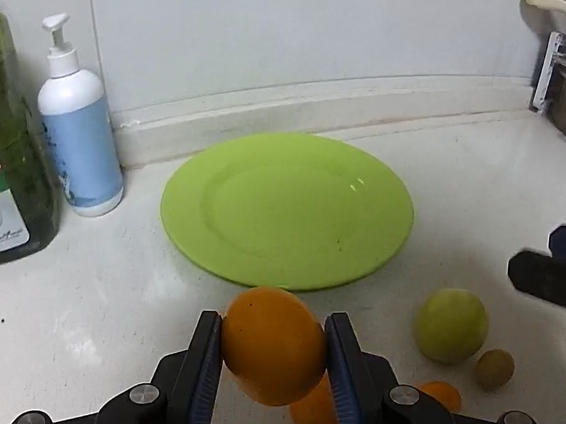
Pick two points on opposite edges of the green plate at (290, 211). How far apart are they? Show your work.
Physical span ≈ 21.7 cm
Opposite edges: (161, 199), (412, 222)
Span in pixels = √((412 − 161)² + (222 − 199)²) = 252 px
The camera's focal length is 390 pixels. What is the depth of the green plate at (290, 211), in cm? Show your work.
Distance = focal length × physical span ÷ span in pixels = 390 × 21.7 ÷ 252 = 33.6 cm
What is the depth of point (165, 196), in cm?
33.1
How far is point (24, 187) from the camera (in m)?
0.27
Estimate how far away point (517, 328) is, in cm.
24.6
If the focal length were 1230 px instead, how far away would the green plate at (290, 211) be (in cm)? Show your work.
Distance = focal length × physical span ÷ span in pixels = 1230 × 21.7 ÷ 252 = 105.9 cm
